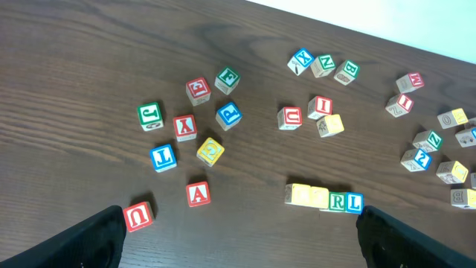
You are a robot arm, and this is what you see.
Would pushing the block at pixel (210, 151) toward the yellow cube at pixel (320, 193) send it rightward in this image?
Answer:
yes
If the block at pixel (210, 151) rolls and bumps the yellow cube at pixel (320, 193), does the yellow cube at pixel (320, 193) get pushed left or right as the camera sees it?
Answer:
right
